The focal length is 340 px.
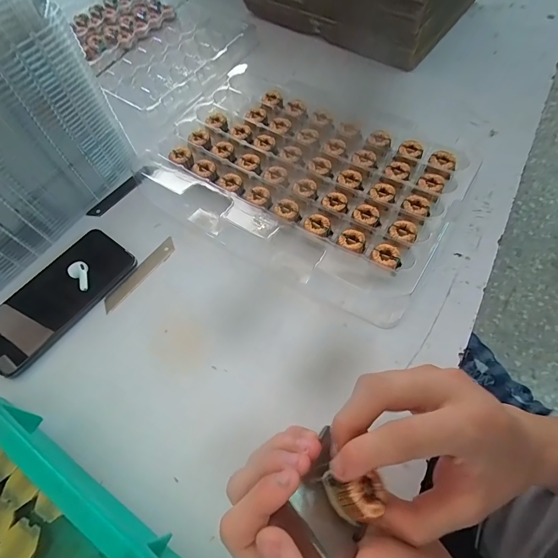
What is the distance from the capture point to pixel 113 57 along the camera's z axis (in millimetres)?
535

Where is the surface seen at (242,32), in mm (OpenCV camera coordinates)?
(-57, -389, 542)

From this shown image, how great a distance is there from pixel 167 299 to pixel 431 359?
0.261 m

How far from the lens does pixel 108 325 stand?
0.345 metres

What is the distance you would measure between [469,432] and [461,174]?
0.276m

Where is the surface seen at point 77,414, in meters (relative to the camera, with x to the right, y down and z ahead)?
(-0.177, 0.119, 0.302)

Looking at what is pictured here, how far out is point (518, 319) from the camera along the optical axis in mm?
1037

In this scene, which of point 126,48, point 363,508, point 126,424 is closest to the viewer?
point 363,508

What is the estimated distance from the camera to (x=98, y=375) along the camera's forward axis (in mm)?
321

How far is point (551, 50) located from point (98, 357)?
690mm

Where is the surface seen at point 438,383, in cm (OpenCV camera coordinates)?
(8.8, 5.7, 18.9)

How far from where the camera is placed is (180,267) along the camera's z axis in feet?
1.201

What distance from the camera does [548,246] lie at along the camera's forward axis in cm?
110.7

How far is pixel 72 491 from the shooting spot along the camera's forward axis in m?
0.208

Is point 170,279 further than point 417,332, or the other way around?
point 170,279

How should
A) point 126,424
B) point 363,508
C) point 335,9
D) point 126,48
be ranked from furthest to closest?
point 126,48 → point 335,9 → point 126,424 → point 363,508

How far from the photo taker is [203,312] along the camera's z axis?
1.123 feet

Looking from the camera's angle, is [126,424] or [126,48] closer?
[126,424]

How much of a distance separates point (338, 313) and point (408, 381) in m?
0.148

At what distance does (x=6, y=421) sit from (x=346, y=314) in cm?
27.7

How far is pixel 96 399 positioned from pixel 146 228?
0.190m

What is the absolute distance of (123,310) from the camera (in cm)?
35.1

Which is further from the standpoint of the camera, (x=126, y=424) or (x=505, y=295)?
(x=505, y=295)
